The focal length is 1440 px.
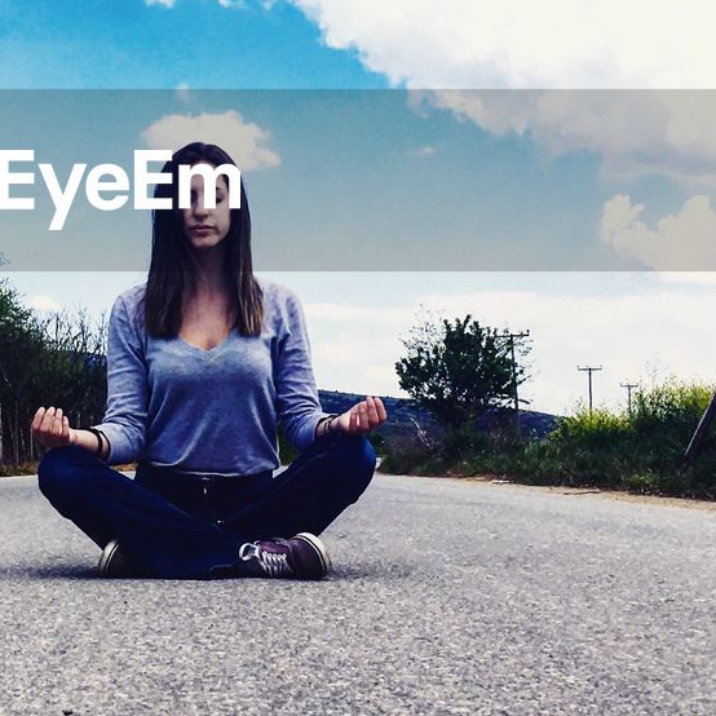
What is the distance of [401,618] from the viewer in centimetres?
447

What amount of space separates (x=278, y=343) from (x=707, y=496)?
1520cm

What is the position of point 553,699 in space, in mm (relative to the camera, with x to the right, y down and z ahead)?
(417, 736, 3337)

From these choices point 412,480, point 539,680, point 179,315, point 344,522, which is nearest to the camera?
point 539,680

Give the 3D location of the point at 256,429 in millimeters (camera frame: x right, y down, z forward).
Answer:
(-368, 255, 5233)

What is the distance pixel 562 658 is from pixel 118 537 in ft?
6.43

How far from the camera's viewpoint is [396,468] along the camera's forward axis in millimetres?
36027

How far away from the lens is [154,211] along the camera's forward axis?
518cm

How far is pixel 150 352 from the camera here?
5.19 meters

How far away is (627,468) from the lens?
2352 centimetres

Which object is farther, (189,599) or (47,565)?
(47,565)

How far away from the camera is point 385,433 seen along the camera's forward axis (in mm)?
42003

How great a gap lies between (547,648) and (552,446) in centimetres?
2560

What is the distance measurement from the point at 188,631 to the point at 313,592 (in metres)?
0.96

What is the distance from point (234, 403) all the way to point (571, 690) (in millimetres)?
2043

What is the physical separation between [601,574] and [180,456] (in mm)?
1898

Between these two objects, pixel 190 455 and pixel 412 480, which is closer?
pixel 190 455

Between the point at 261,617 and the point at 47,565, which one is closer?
the point at 261,617

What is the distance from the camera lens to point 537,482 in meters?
26.5

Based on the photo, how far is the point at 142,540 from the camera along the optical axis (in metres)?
5.28

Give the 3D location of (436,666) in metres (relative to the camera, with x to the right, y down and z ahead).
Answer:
(0.18, 0.74, 3.69)

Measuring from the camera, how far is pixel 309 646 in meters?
3.88

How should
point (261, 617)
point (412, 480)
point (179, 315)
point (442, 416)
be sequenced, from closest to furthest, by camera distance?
point (261, 617) < point (179, 315) < point (412, 480) < point (442, 416)
